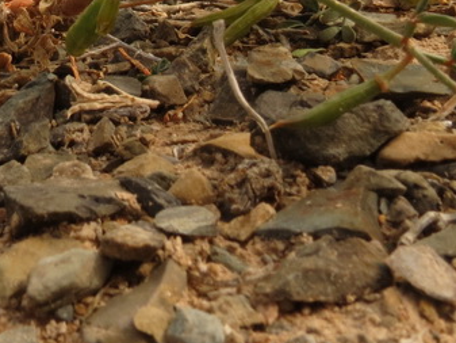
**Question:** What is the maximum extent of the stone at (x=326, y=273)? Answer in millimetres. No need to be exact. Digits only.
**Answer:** 26

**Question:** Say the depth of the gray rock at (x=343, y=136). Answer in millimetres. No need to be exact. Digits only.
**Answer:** 296

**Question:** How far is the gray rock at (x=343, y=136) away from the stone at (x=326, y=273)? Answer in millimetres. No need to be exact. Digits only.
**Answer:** 51

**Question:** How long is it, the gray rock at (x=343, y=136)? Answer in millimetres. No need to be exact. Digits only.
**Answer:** 30

